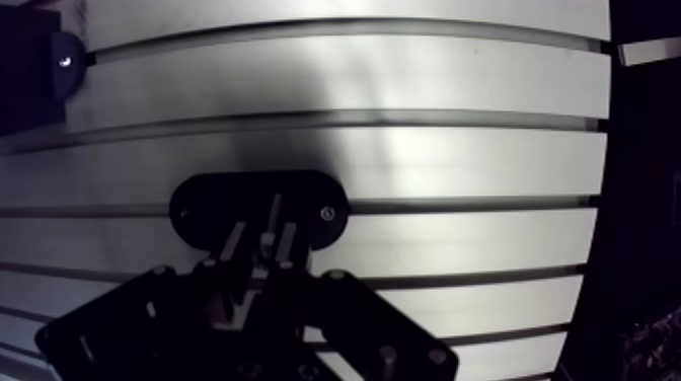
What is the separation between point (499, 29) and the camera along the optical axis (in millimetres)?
191

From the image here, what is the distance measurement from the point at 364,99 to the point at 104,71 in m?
0.157

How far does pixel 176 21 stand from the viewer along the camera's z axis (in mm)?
188

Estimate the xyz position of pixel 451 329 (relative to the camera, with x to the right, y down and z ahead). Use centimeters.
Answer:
(7.7, 8.7, 24.4)

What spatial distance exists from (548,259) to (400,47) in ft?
0.536

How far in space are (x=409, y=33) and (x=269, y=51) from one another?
0.076 meters

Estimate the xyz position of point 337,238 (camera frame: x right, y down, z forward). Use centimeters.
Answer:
(0.1, 2.1, 21.3)

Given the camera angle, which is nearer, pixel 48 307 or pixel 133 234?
pixel 133 234

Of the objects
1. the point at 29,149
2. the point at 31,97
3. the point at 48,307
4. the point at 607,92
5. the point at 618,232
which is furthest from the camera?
the point at 618,232

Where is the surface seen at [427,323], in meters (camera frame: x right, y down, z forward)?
(0.060, 0.081, 0.243)

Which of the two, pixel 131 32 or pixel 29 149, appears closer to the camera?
pixel 131 32

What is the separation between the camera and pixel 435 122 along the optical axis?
20.9 centimetres

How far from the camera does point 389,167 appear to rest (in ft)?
0.694

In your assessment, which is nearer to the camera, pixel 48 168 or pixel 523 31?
pixel 523 31

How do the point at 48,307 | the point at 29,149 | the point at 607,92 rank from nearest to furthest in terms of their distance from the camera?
the point at 607,92 → the point at 29,149 → the point at 48,307

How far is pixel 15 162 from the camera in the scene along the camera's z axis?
0.216 meters

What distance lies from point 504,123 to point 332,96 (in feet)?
0.328

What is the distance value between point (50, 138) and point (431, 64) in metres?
0.252

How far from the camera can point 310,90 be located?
7.85 inches

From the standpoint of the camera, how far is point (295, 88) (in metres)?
0.199

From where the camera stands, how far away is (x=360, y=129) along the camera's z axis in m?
0.205

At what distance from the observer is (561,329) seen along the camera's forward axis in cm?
24.8

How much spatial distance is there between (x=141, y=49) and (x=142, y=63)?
12 mm
